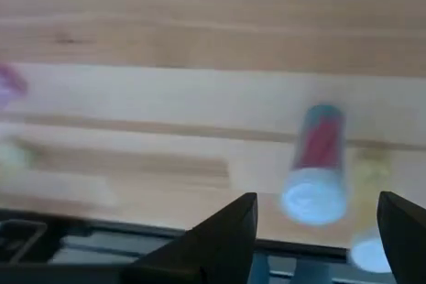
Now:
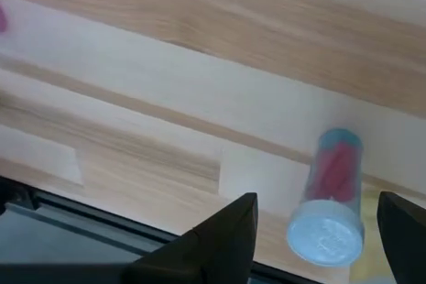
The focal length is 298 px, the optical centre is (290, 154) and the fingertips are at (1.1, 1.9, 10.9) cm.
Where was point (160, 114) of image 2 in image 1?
[165, 130]
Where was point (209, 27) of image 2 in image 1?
[183, 45]
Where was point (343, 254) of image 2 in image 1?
[333, 212]
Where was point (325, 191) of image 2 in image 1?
[310, 161]
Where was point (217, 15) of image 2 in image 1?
[186, 34]
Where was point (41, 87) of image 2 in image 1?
[64, 131]
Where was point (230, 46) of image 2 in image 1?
[206, 56]
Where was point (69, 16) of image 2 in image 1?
[69, 67]
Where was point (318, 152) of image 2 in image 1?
[302, 129]
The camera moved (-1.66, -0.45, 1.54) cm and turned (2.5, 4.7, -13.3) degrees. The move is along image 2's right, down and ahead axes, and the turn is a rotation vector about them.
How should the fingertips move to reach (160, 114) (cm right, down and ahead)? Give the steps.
Same point in image 1: (165, 130)
Lens distortion: small
With the camera's turn undone = (165, 130) rotated by (-2.5, -4.7, 13.3) degrees = (144, 110)
Parallax in x = 144 − 160 = -16 px
Pixels from centre = 144 − 290 = -146 px
Depth = (focal length × move right − pixels from centre × move ahead) ÷ parallax = (298 × (-1.66) − (-146) × 1.54) ÷ (-16) = (-494.68 − (-224.84)) ÷ (-16) = -269.84 ÷ (-16) = 16.9 cm
Right of the camera = (x − centre x) × depth ÷ focal length = (160 − 290) × 16.9 ÷ 298 = -7.4 cm
Down from the camera = (y − centre y) × depth ÷ focal length = (114 − 154) × 16.9 ÷ 298 = -2.3 cm
From the fingertips = (right, down, depth) − fingertips = (-7.4, -2.3, 16.9) − (1.1, 1.9, 10.9) = (-8.5, -4.2, 6.0) cm
Would closing now pinch that exact spot? no
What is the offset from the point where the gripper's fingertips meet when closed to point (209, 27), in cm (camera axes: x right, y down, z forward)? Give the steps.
Same point in image 1: (183, 45)
Lens distortion: small
With the camera's turn undone = (183, 45) rotated by (-2.5, -4.7, 13.3) degrees = (184, 32)
Parallax in x = 184 − 209 = -25 px
Pixels from centre = 184 − 290 = -106 px
Depth = (focal length × move right − pixels from centre × move ahead) ÷ parallax = (298 × (-1.66) − (-106) × 1.54) ÷ (-25) = (-494.68 − (-163.24)) ÷ (-25) = -331.44 ÷ (-25) = 13.3 cm
Right of the camera = (x − centre x) × depth ÷ focal length = (209 − 290) × 13.3 ÷ 298 = -3.6 cm
Down from the camera = (y − centre y) × depth ÷ focal length = (27 − 154) × 13.3 ÷ 298 = -5.7 cm
From the fingertips = (right, down, depth) − fingertips = (-3.6, -5.7, 13.3) − (1.1, 1.9, 10.9) = (-4.7, -7.6, 2.4) cm
Would closing now pinch that exact spot? no
